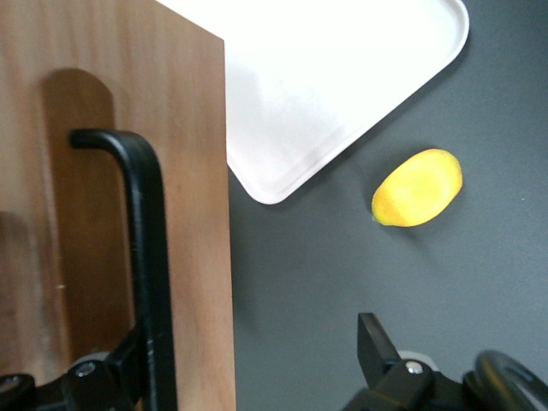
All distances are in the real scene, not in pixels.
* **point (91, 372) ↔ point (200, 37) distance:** 17.4 cm.
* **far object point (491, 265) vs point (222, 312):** Point (491, 265).
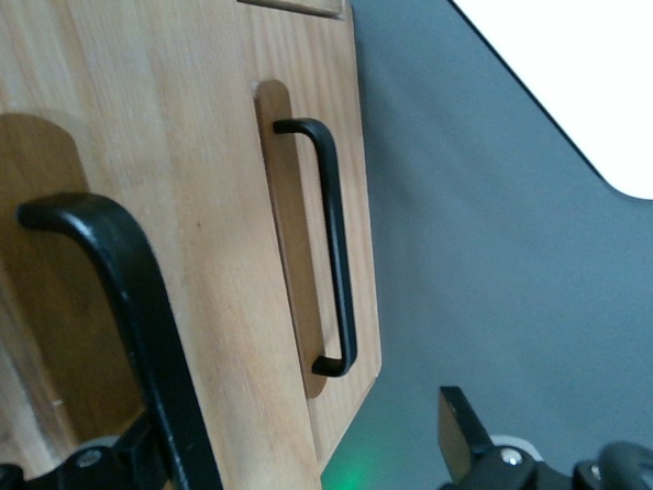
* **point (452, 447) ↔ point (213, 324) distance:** 9.9 cm.
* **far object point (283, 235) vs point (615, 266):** Point (615, 266).
